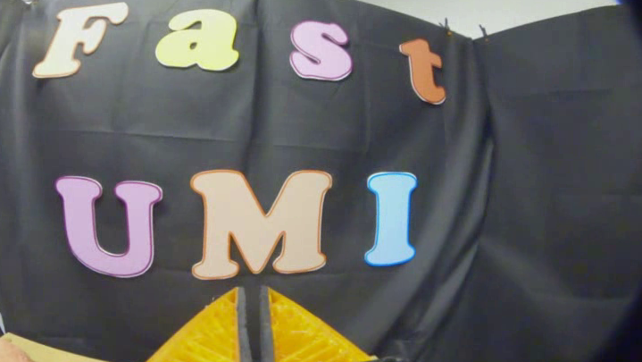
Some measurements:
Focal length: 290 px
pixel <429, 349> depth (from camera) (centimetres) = 86.6
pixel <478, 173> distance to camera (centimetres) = 88.7
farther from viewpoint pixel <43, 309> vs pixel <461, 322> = pixel <461, 322>
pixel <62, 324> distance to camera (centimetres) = 47.5
